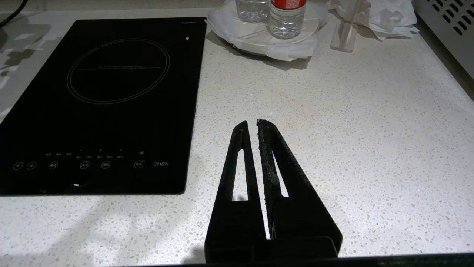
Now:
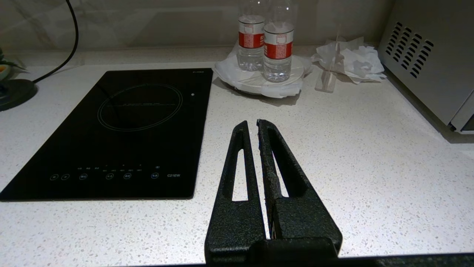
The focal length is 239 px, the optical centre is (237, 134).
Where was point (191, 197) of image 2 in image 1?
[182, 192]
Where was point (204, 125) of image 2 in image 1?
[197, 96]
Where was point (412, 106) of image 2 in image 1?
[448, 71]
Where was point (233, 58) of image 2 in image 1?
[231, 4]
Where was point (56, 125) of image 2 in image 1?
[17, 95]
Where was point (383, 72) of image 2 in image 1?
[415, 24]
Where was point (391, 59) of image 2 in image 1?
[430, 7]
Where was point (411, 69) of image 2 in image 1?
[456, 23]
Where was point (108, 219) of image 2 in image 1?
[85, 220]
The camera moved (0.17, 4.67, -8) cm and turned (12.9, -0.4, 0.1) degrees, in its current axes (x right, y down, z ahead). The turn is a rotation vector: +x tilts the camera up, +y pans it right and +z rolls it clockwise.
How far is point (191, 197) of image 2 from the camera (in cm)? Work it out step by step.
Match in image 1: (182, 192)
Lens distortion: small
Without the rotation = (182, 192) rotated by (-12.9, 0.4, -0.1) degrees = (179, 253)
Parallax in y = 253 − 197 = 56 px
Pixels from centre = 253 − 134 = 119 px
Depth = (focal length × move down − pixels from centre × move ahead) / parallax = (239 × 4.67 − 119 × (-8)) / 56 = (1116.13 − (-952)) / 56 = 2068.13 / 56 = 36.9 cm
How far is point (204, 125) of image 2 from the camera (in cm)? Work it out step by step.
Match in image 1: (197, 96)
Lens distortion: small
Without the rotation = (197, 96) rotated by (-12.9, 0.4, -0.1) degrees = (199, 150)
Parallax in y = 150 − 125 = 25 px
Pixels from centre = 150 − 134 = 16 px
Depth = (focal length × move down − pixels from centre × move ahead) / parallax = (239 × 4.67 − 16 × (-8)) / 25 = (1116.13 − (-128)) / 25 = 1244.13 / 25 = 49.8 cm
